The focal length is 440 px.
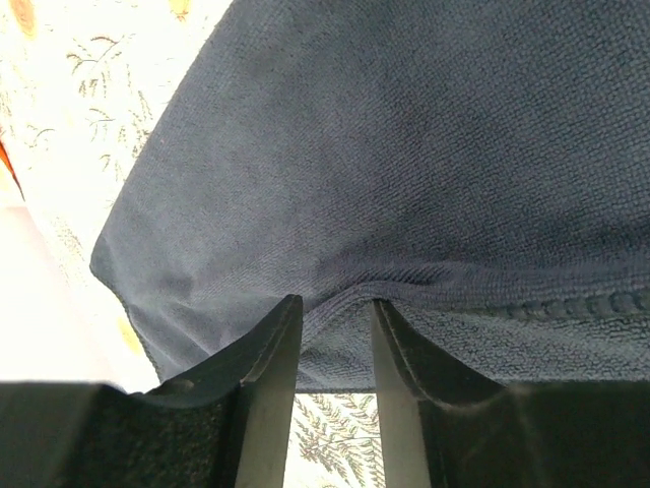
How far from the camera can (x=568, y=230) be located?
0.349ft

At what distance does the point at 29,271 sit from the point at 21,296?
1.12 inches

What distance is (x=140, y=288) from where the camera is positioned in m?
0.299

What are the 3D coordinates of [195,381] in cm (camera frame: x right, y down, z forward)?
(-2.3, 2.4, 7.8)

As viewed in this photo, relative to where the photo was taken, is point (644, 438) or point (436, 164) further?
point (436, 164)

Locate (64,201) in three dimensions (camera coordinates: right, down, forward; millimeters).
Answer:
(-218, -35, 373)

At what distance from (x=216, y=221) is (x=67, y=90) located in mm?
157

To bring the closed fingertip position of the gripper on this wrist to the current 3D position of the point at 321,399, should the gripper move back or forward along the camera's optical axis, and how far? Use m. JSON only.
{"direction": "forward", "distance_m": 0.072}

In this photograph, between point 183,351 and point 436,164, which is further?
point 183,351

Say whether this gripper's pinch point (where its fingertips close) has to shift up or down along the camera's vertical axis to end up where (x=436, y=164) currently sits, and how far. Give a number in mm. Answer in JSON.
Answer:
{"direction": "up", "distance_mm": 43}

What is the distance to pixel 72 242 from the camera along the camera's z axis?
15.93 inches

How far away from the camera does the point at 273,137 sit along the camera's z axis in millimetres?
161

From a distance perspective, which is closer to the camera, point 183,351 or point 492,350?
point 492,350

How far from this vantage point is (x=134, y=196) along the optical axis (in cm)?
24.6

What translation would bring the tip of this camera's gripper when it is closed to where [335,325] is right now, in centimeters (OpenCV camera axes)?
(0.1, 1.2, 2.8)

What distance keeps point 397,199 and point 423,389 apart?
0.246ft

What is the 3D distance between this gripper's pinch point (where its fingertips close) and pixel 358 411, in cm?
7.8

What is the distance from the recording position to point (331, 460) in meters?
0.239

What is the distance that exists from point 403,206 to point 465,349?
0.169ft

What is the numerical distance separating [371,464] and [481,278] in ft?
0.435

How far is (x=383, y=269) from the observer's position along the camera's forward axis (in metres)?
0.148

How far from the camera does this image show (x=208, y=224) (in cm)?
21.4

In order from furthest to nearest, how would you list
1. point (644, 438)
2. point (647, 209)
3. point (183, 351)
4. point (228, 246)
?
point (183, 351), point (228, 246), point (647, 209), point (644, 438)

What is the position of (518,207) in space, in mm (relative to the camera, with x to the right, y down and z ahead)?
(51, -9, 112)

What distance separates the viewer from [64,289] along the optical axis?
52.9 cm

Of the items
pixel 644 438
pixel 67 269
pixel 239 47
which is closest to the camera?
pixel 644 438

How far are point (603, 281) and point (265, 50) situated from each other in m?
0.123
